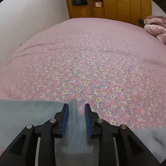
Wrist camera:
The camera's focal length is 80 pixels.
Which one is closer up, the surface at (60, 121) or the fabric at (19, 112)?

the surface at (60, 121)

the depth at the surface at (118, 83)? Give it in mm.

about 155 mm

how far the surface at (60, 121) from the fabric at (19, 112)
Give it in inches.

about 5 in

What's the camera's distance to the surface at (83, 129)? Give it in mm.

about 103 mm

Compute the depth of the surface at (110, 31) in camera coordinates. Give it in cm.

about 39 cm

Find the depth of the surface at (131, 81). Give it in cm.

about 15 cm

